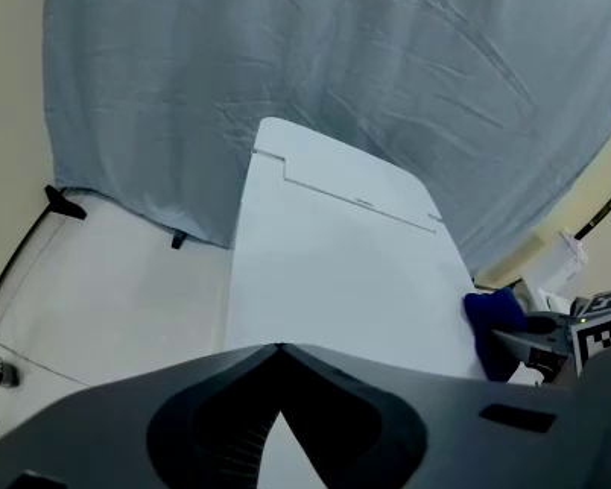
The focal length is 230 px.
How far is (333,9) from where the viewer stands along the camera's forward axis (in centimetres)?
32.4

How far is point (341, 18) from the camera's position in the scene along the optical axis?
1.101 ft

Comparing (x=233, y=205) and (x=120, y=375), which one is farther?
(x=233, y=205)

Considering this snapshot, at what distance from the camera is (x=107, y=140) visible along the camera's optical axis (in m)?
0.465

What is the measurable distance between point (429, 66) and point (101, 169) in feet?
3.030

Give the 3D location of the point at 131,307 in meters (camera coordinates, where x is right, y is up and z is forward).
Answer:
(-0.425, -0.167, 0.474)

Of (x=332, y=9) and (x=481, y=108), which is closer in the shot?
(x=332, y=9)

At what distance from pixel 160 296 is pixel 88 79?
0.613 meters

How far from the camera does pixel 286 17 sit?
1.087 feet

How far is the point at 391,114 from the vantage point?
465mm

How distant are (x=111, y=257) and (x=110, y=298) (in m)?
0.123

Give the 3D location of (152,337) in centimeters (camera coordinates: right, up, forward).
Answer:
(-35.4, -23.0, 46.2)

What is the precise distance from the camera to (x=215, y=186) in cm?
56.8

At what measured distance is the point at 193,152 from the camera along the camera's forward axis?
19.97 inches

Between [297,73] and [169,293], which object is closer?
[297,73]

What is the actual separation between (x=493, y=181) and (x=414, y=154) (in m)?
0.304

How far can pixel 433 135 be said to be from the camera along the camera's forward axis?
1.622ft
